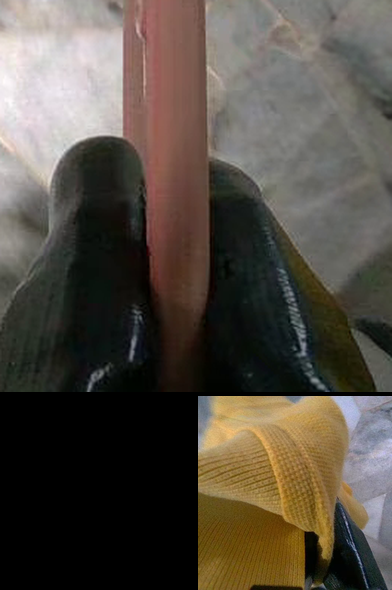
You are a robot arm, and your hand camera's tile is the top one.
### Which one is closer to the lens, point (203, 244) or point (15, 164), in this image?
point (203, 244)

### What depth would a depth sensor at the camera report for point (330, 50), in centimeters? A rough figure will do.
63

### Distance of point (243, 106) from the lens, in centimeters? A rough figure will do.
64

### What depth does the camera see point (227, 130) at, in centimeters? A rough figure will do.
65

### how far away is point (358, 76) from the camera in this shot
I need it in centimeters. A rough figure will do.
64

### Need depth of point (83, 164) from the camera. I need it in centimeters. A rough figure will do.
8

